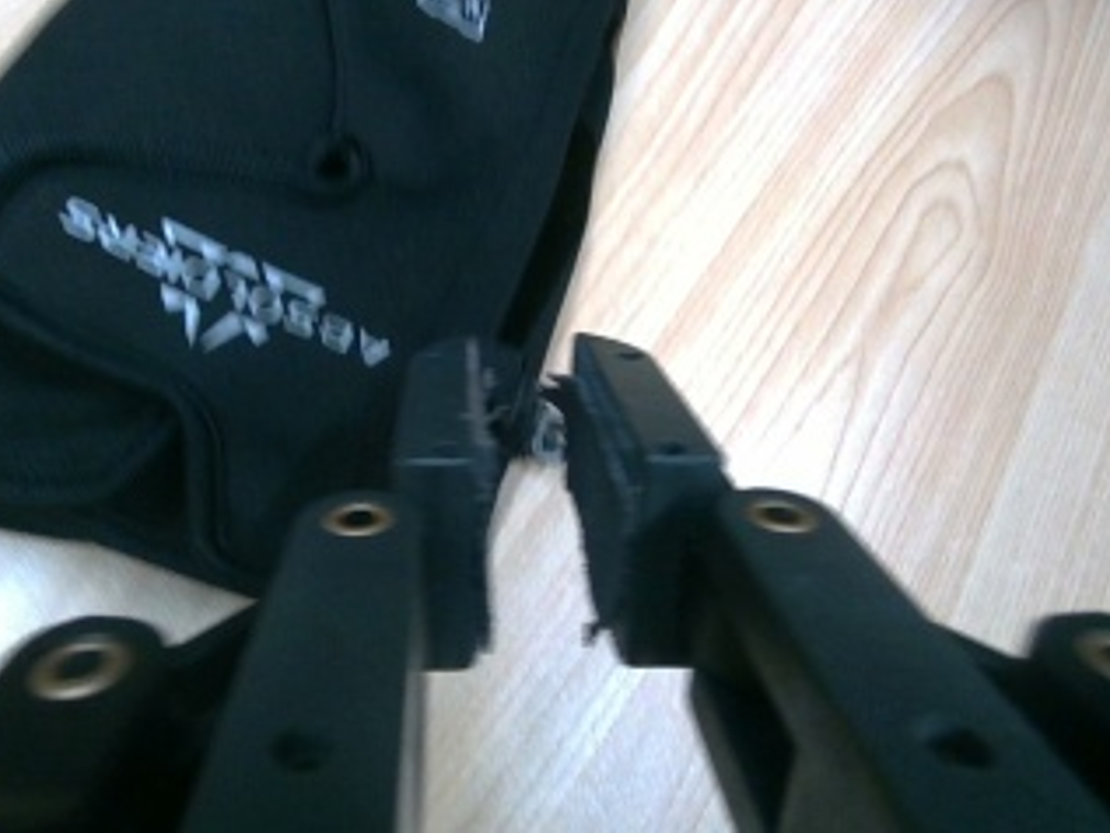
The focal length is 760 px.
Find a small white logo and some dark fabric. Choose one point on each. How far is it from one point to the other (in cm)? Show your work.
Small white logo: at (204, 271), depth ≈ 11.6 cm
Dark fabric: at (250, 194), depth ≈ 12.3 cm
Offset in the image plane ≈ 1.5 cm
Depth offset = 12.3 - 11.6 = 0.7 cm
Distance = sqrt(offset in the image plane^2 + depth offset^2) = sqrt(1.5^2 + 0.7^2) = 1.7 cm
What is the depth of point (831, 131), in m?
0.19
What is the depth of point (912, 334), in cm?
17.0
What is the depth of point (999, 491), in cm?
15.9
